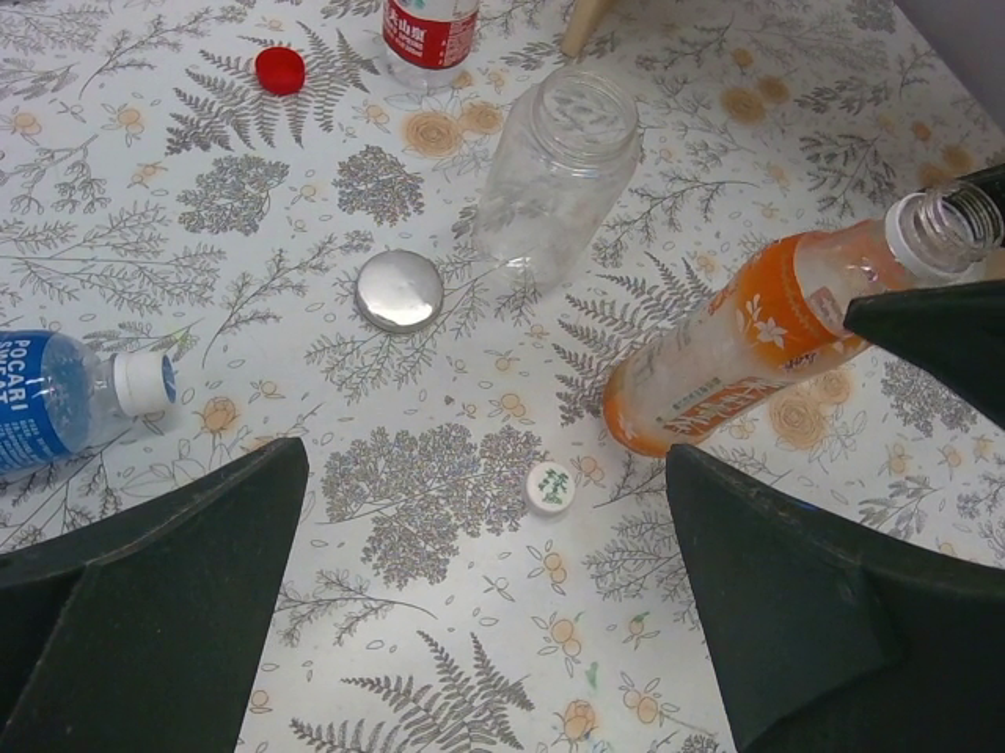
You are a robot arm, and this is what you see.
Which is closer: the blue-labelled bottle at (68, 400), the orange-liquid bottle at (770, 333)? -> The orange-liquid bottle.
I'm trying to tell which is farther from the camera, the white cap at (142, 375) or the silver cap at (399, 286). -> The silver cap.
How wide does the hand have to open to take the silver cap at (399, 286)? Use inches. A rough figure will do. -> 2 inches.
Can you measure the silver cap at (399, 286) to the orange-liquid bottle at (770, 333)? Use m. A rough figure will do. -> 0.22 meters.
